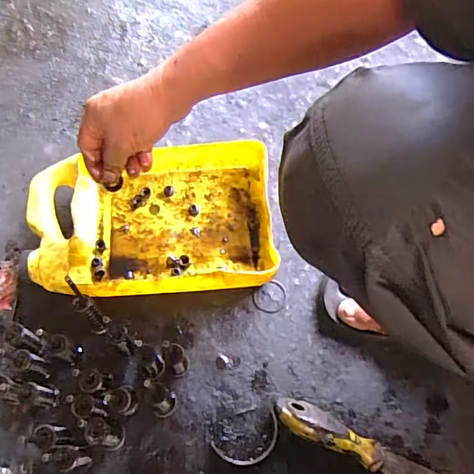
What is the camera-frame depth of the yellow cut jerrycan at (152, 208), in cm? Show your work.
Edge pixels: (29, 228), (270, 208)
Real size across the line of sight ~ 29.5 cm
Apparent size = sqrt((270 - 29)**2 + (228 - 208)**2) = 242 px
Focal length ~ 460 px
Depth = focal length * real size / apparent size = 460 * 29.5 / 242 = 56.1 cm
